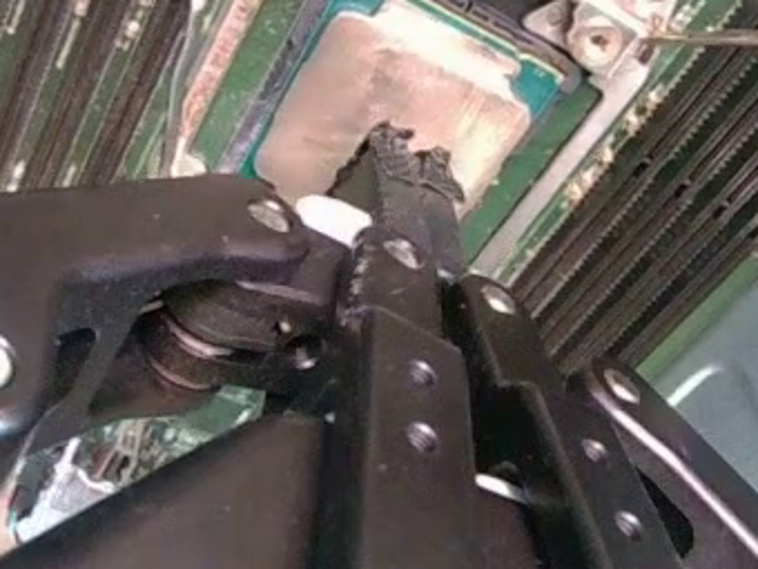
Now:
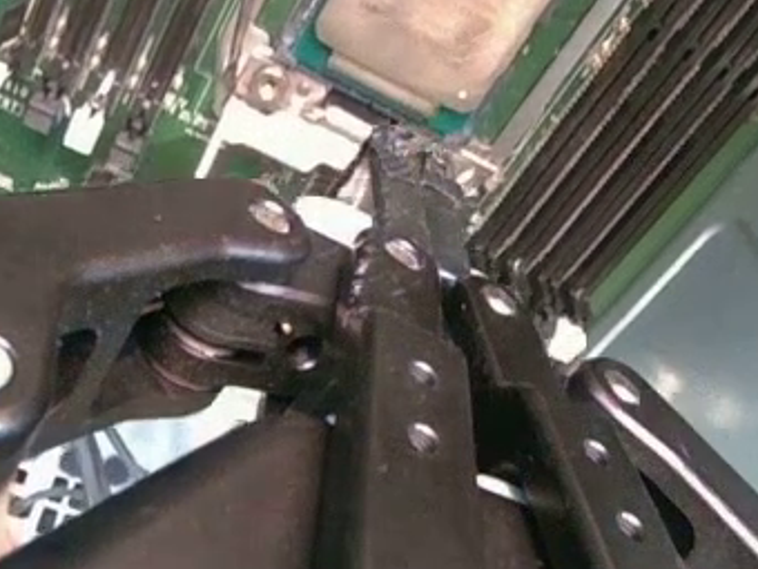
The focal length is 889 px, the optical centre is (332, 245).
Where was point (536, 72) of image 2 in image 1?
[508, 204]
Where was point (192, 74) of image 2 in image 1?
hidden
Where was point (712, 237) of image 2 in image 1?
[706, 378]
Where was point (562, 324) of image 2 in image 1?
hidden
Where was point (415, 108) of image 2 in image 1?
hidden
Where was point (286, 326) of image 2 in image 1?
moved
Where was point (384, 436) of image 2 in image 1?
on the gripper
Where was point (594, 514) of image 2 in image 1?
on the gripper
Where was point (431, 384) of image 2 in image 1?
on the gripper
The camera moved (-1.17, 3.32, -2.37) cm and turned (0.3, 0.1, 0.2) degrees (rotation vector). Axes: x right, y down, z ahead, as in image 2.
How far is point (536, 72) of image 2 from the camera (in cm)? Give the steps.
In image 1: (508, 204)
Lens distortion: small
With the camera's turn undone = (508, 204) rotated by (-0.3, -0.1, -0.2) degrees = (506, 208)
Shift in y = 208 - 72 = 136 px
Pixels from centre = 208 - 245 = -37 px
Depth = (focal length · move down - pixels from centre · move ahead) / shift = (889 · 3.32 - (-37) · (-2.37)) / 136 = (2951.48 - 87.69) / 136 = 2863.79 / 136 = 21.1 cm
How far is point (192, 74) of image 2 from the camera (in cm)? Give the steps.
In image 1: hidden, so can't triangulate
Depth ≈ 21.2 cm
